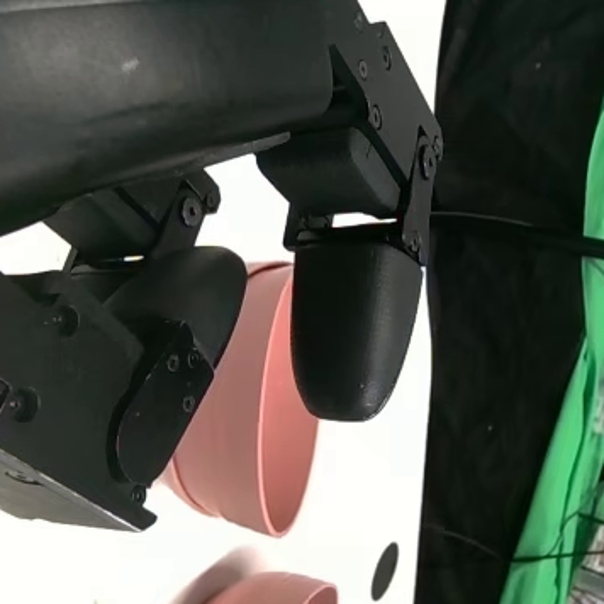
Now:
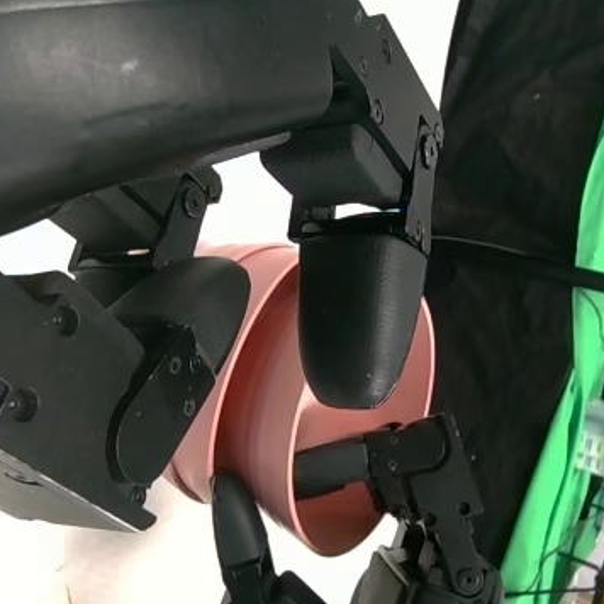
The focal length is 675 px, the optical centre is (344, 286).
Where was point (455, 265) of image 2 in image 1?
[464, 238]
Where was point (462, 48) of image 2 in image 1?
[459, 20]
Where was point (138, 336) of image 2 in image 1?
on the gripper
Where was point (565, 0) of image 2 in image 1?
out of view
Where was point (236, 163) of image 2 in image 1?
[234, 165]
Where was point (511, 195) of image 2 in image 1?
[516, 166]
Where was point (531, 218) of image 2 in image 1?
[538, 188]
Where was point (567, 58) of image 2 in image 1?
[567, 24]
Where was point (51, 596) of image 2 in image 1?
[78, 602]
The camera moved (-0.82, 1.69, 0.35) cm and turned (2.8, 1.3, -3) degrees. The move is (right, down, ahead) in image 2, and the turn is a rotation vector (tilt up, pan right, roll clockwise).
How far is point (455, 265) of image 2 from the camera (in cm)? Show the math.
In image 1: (464, 238)
Lens distortion: small
Without the rotation = (464, 238) rotated by (-2.8, -1.3, 3) degrees = (450, 277)
Disparity in y = 277 - 265 = 12 px
Pixels from centre = 277 - 286 = -9 px
Depth = (focal length * move down - pixels from centre * move ahead) / disparity = (675 * 1.69 - (-9) * 0.35) / 12 = (1140.75 - (-3.15)) / 12 = 1143.9 / 12 = 95.3 cm
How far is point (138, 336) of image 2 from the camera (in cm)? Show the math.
In image 1: it moves with the camera, so can't triangulate
Depth by eye: about 10.9 cm
